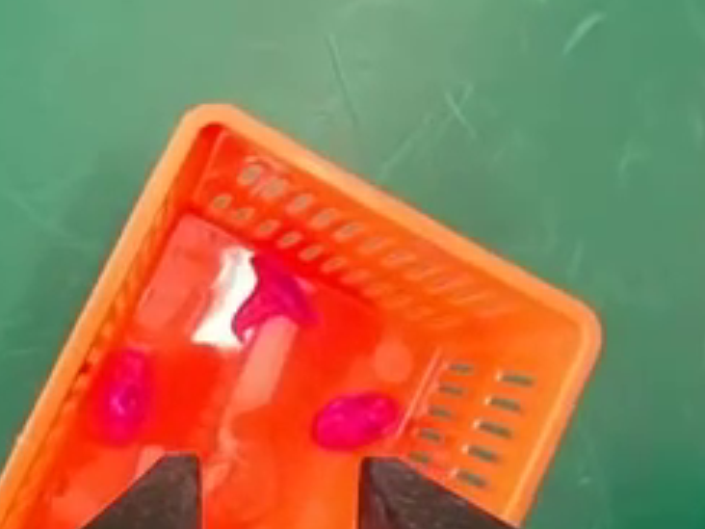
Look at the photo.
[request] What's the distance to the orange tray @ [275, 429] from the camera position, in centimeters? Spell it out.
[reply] twenty-six centimetres
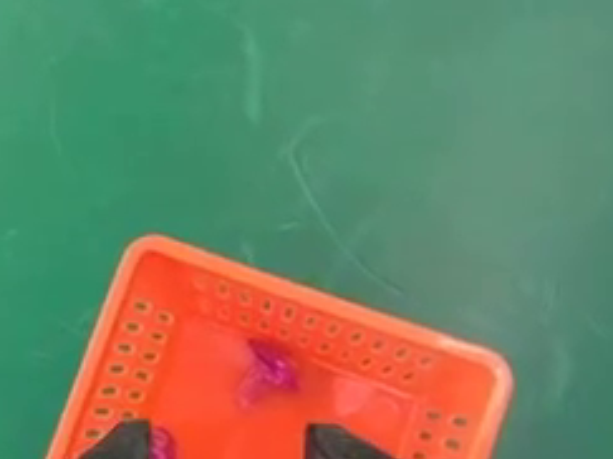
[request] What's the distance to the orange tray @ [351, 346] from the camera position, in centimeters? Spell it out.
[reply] twenty-five centimetres
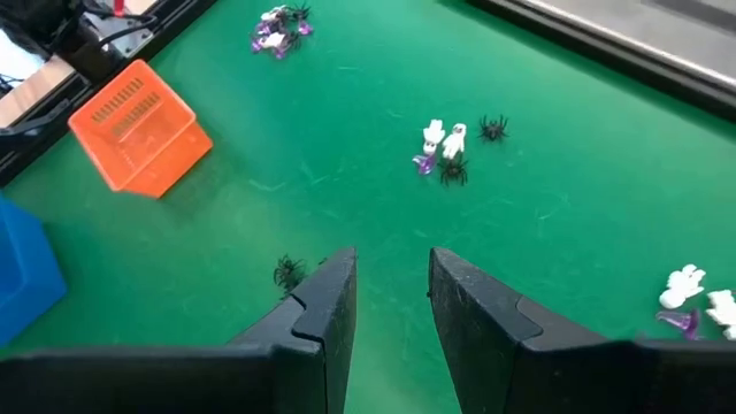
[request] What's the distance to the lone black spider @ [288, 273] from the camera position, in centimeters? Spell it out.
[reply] thirty-six centimetres
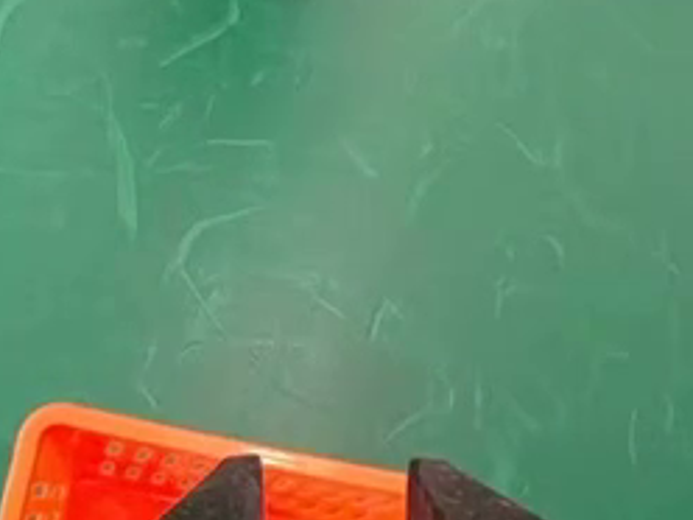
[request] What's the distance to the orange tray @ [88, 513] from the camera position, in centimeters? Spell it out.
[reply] twenty-four centimetres
